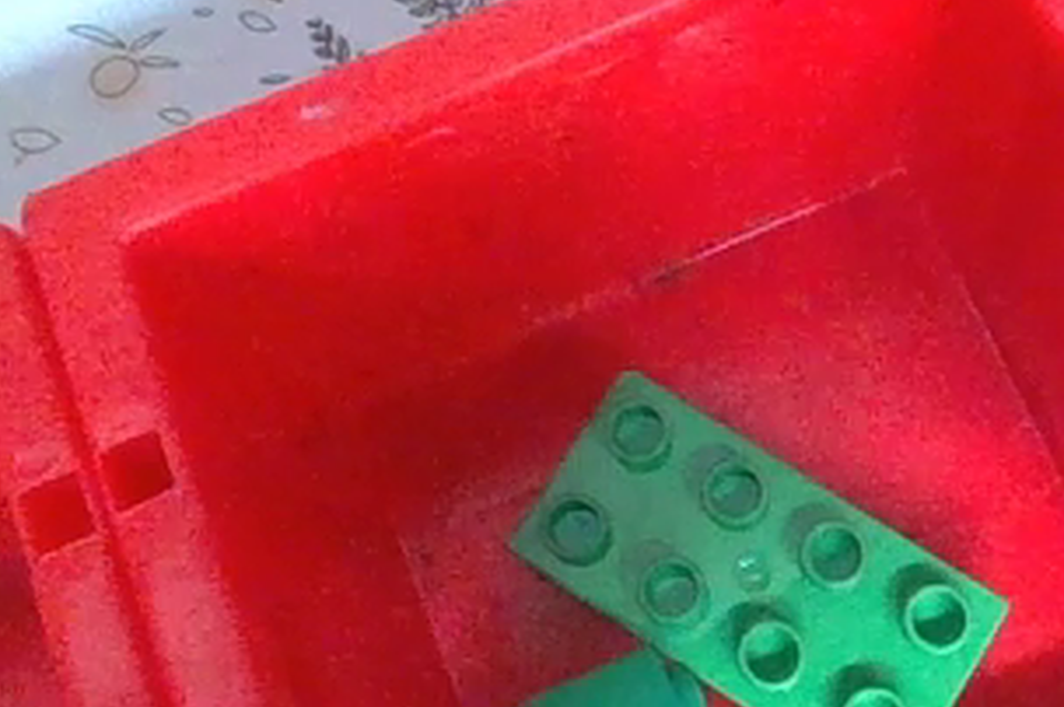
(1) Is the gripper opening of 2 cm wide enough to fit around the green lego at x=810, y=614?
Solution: nope
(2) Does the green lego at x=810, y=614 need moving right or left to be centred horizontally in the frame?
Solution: left
